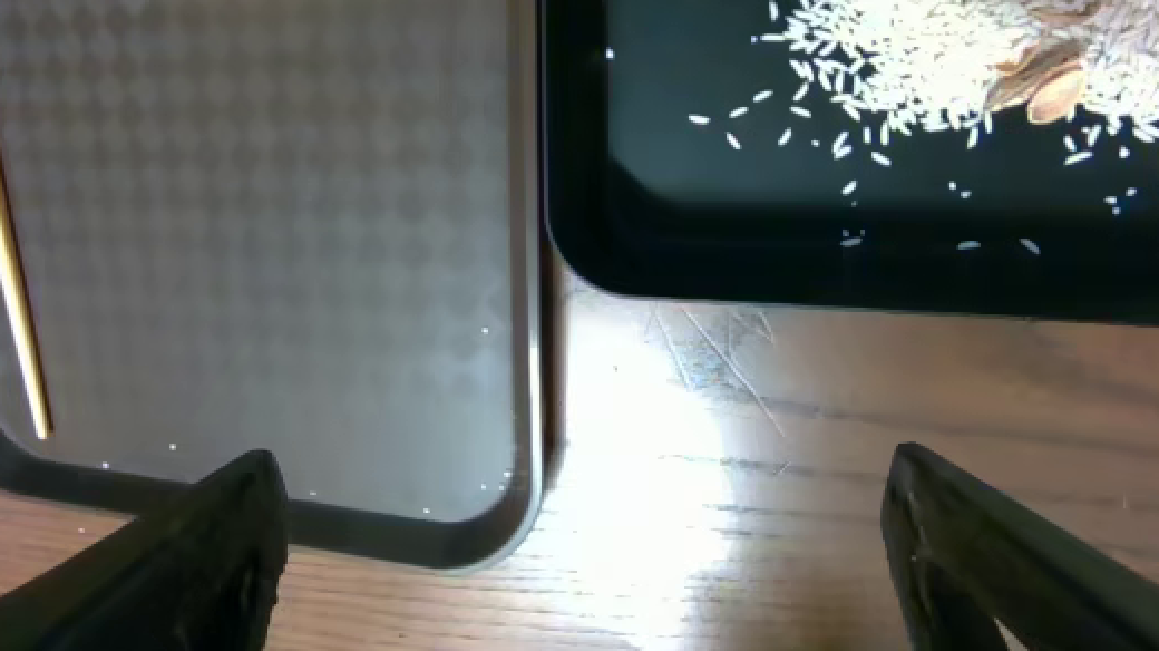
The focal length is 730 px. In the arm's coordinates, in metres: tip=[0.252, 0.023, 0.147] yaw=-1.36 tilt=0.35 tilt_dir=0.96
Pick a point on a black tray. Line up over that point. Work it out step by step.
Black tray: pixel (694, 219)
Where the gripper would land: (673, 294)
Error right in the picture ≈ 0.003 m
Error up in the picture ≈ 0.017 m
Picture right, in the arm's axes = (cos(yaw), sin(yaw)) = (cos(-1.36), sin(-1.36)) = (0.209, -0.978)
Picture up, in the arm's axes = (-sin(yaw), cos(yaw)) = (0.978, 0.209)
Move = error right × picture right + error up × picture up = 0.003 × (0.209, -0.978) + 0.017 × (0.978, 0.209) = (0.017, 0.001) m
Target = tip + move = (0.252, 0.023) + (0.017, 0.001) = (0.269, 0.024) m
Length of the move = √(0.017² + 0.001²) = 0.017 m
Lined up to begin with (within 0.02 m)? 0.017 < 0.02, so yes
